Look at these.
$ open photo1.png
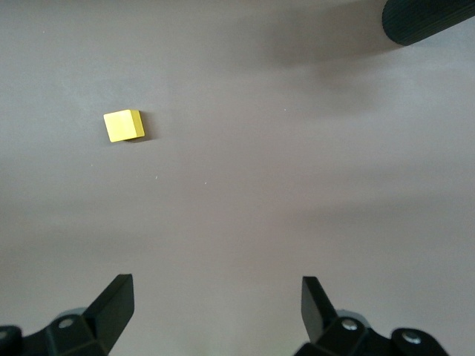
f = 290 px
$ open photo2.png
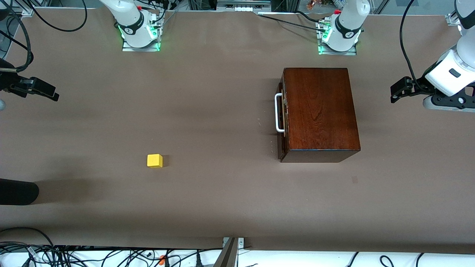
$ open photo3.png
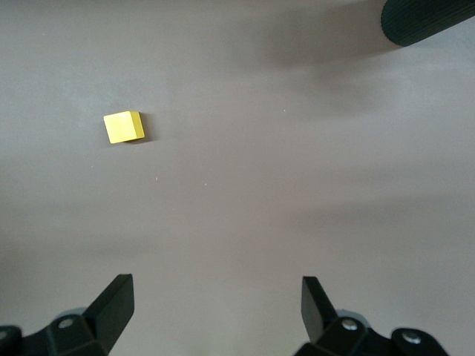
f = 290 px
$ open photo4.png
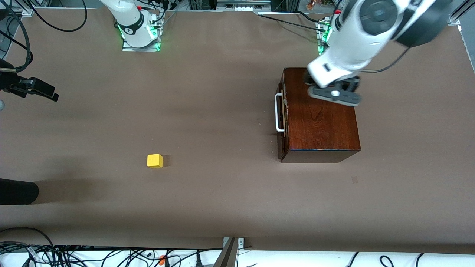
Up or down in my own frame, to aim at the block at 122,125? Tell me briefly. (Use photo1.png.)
Shift up, then it points at the block at 122,125.

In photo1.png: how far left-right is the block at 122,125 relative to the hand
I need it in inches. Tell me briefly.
Estimate: 7.6 inches left.

